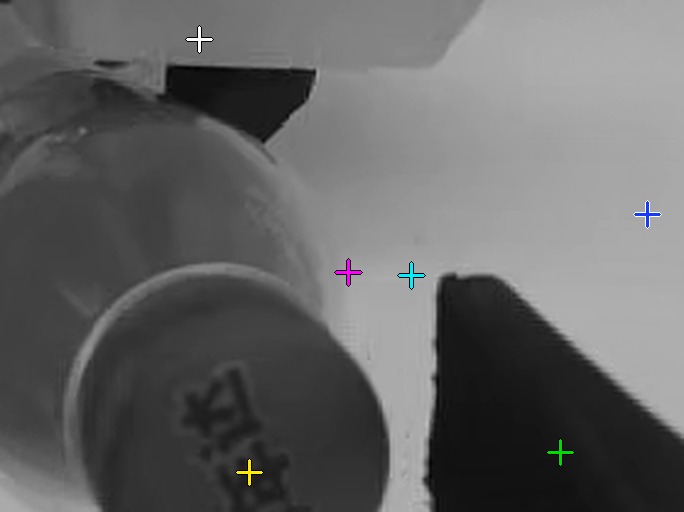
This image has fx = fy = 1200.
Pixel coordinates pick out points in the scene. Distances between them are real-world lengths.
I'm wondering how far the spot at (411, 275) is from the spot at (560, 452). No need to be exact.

306 mm.

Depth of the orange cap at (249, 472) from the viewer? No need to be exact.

117 mm.

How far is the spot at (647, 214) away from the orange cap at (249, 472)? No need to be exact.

325 mm.

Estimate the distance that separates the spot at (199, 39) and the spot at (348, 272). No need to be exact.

225 mm.

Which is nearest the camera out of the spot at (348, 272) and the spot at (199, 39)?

The spot at (199, 39).

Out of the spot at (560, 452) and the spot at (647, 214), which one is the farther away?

The spot at (647, 214).

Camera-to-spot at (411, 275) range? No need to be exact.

396 mm.

